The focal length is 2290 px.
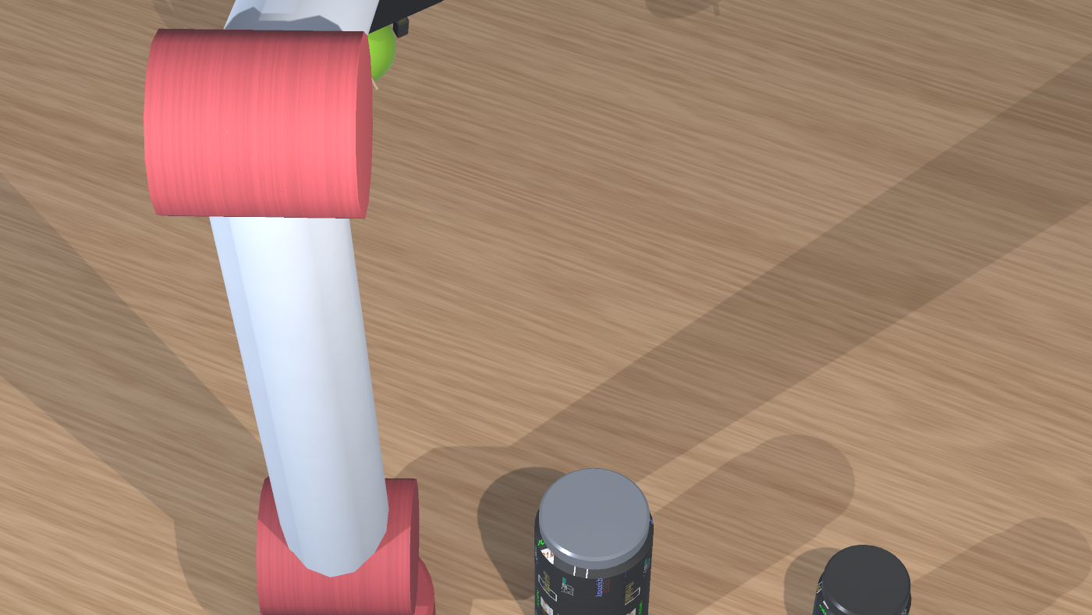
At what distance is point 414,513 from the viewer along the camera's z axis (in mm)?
1671

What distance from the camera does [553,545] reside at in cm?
163.0

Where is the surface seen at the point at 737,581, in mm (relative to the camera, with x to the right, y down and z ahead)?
(149, 213, 1784)

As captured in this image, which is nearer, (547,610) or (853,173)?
(547,610)

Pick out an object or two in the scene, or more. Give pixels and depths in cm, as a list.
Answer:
- jar (593, 546): 162.7 cm

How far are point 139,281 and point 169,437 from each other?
6.65 inches

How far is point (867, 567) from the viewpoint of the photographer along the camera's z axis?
164.2 centimetres

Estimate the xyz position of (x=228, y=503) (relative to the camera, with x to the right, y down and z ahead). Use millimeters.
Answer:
(-253, 157, 1829)

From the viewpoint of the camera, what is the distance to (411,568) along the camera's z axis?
64.81 inches

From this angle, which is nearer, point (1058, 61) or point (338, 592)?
point (338, 592)

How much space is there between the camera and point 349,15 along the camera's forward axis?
128.5cm

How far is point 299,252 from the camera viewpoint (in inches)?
50.02

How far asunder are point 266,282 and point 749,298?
0.743 metres

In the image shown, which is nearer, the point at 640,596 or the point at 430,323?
the point at 640,596

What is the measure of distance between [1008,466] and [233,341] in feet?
2.129

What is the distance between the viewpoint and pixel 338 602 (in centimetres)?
164.3

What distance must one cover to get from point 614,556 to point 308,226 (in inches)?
18.25

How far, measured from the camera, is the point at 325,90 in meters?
1.181
